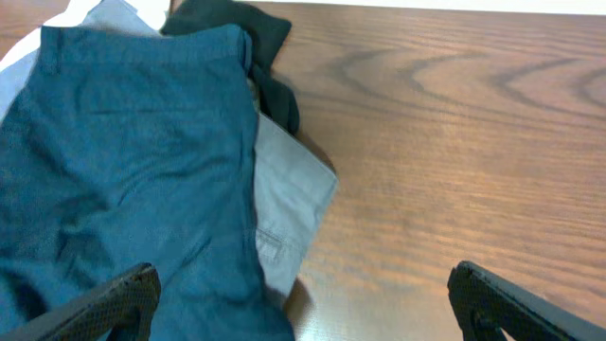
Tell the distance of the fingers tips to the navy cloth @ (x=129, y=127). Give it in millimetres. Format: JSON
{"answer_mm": 294}
